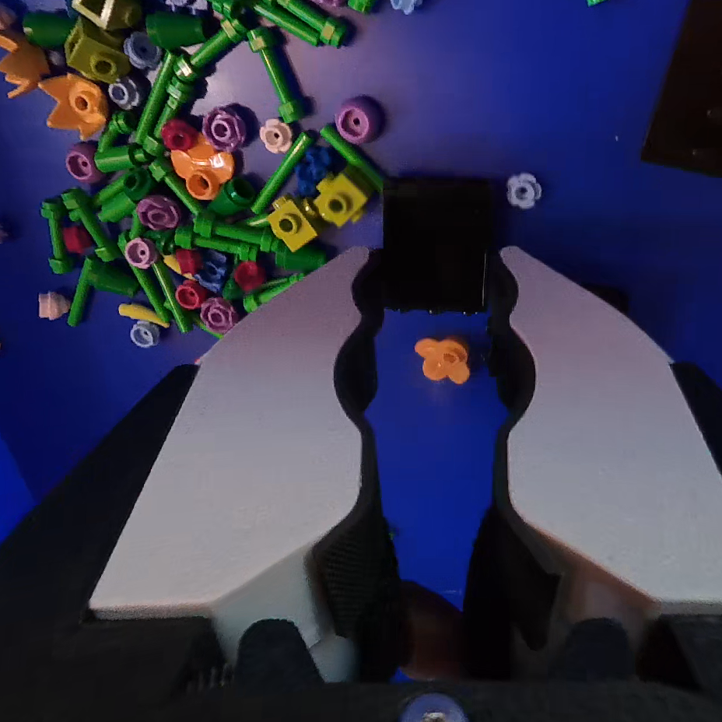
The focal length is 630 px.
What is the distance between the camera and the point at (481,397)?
162 mm
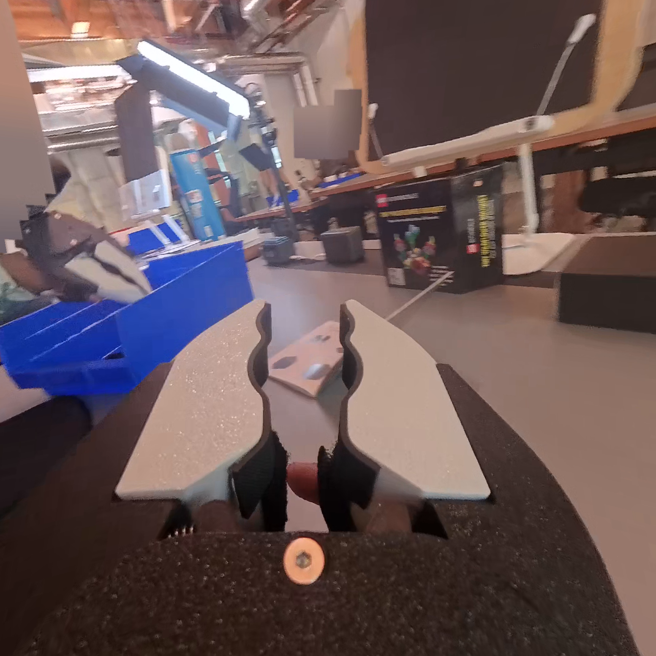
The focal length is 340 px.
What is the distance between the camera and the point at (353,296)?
498 mm
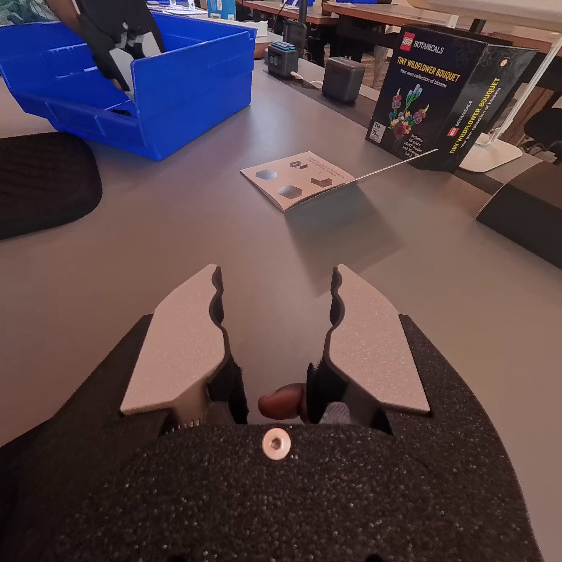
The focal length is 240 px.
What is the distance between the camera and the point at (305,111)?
463 mm
